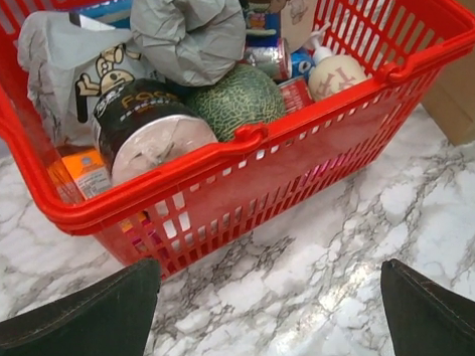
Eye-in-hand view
| the basket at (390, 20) left/right from fingers | 13.7 cm right |
| fingertip plane to the basket | 41.7 cm |
